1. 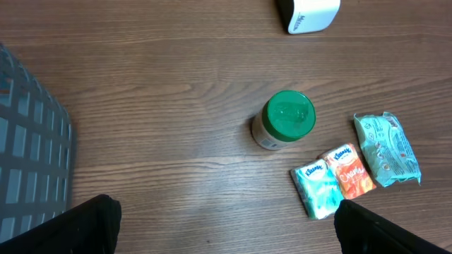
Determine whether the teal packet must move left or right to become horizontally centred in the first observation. left
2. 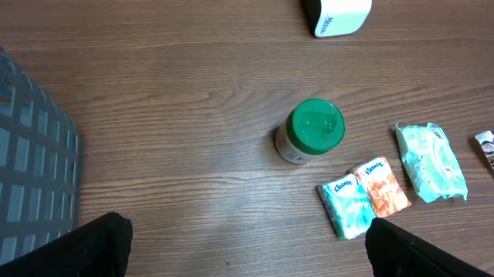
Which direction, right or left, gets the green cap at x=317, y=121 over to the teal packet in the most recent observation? right
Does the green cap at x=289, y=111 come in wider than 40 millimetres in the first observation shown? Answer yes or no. Yes
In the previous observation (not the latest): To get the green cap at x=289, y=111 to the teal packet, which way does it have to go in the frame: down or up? down
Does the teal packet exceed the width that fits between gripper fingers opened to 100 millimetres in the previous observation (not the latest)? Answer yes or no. No
